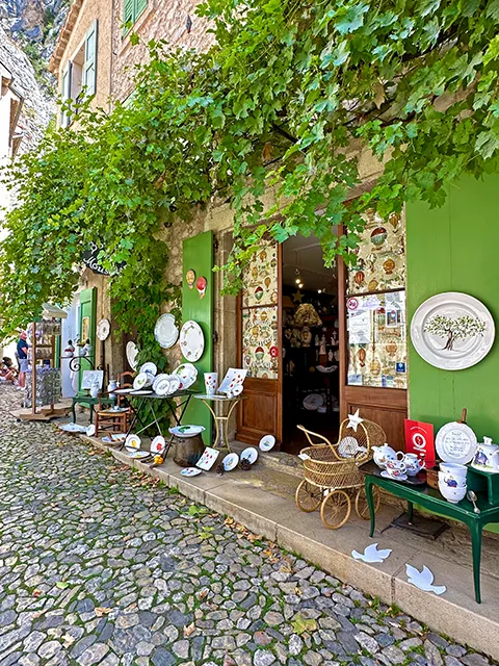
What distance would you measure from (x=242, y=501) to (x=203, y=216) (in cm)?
340

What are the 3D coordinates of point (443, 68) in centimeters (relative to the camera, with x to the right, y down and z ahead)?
(90, -123, 163)

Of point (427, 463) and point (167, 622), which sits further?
point (427, 463)

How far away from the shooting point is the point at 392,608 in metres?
1.81

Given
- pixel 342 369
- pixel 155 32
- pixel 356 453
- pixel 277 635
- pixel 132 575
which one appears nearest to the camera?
pixel 277 635

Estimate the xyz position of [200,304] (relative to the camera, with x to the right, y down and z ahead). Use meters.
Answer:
(-0.62, -0.36, 4.42)

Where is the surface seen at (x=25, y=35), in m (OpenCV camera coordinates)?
(-11.14, -14.76, 17.45)

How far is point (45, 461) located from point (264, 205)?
3.86 m

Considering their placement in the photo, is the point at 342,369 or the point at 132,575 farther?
the point at 342,369

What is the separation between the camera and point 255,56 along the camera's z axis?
2.32 meters

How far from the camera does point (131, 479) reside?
3.61m

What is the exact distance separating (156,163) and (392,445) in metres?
3.31

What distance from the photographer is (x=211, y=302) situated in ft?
14.0

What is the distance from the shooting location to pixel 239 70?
2352 millimetres

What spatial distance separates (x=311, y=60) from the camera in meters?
1.77

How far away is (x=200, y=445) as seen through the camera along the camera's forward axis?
147 inches

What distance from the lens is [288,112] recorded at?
2326mm

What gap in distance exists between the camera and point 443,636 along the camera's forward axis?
164cm

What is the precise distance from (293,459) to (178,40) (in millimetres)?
5767

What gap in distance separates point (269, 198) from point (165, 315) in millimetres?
2240

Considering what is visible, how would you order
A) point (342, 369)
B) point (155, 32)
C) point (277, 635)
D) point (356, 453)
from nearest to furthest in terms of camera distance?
1. point (277, 635)
2. point (356, 453)
3. point (342, 369)
4. point (155, 32)

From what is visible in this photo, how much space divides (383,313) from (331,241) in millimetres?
1235

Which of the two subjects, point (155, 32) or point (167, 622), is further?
point (155, 32)
